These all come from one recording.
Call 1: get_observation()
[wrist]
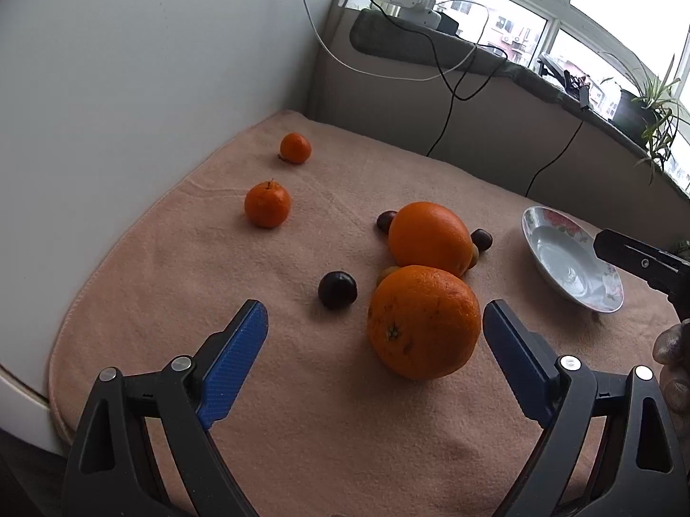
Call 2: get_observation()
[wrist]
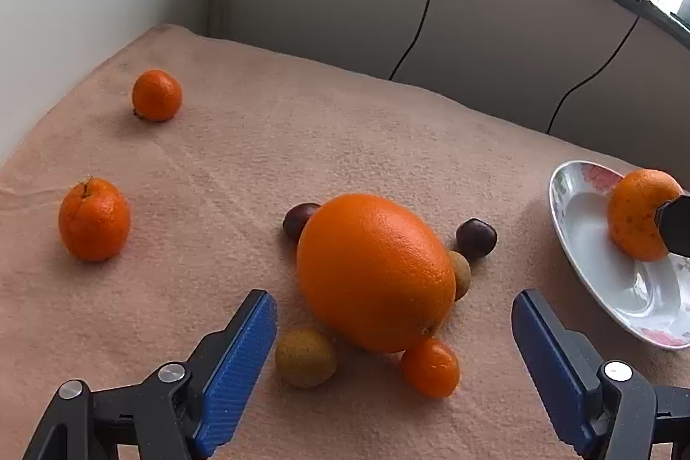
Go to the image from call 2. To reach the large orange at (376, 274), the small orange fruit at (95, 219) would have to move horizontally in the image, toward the right.
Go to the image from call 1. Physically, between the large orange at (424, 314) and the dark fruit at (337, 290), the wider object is the large orange.
